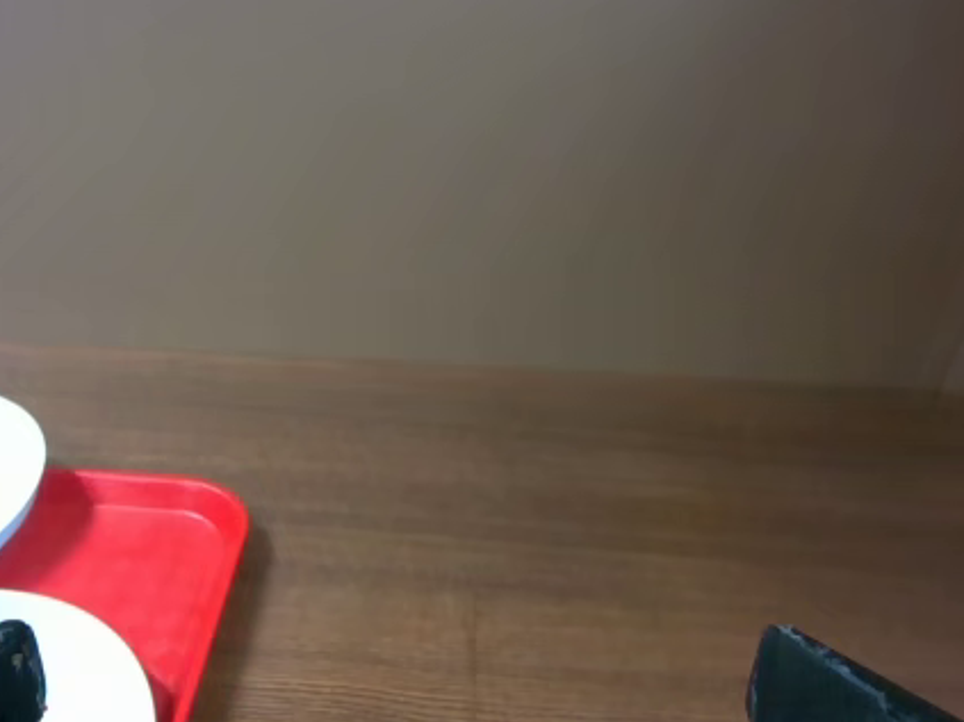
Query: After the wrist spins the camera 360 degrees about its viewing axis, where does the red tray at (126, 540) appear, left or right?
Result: Left
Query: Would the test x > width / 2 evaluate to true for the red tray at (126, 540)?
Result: No
